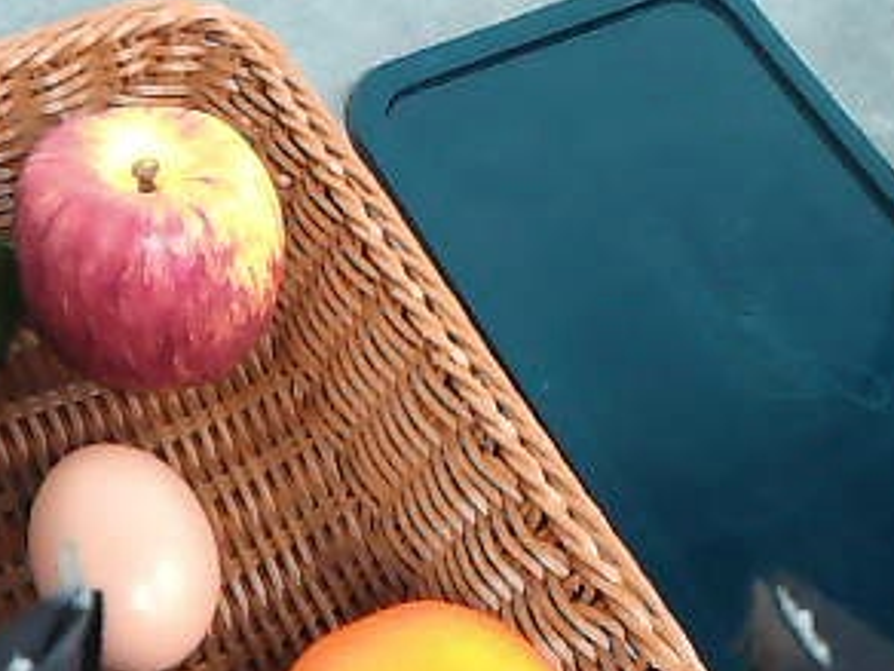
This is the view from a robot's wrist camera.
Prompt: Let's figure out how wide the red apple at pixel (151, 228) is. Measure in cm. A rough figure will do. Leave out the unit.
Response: 7

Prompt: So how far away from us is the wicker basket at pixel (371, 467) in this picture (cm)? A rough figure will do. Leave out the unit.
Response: 38

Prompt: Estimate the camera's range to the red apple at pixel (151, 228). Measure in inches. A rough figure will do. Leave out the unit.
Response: 14

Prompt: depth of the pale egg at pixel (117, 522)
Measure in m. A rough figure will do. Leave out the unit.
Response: 0.33

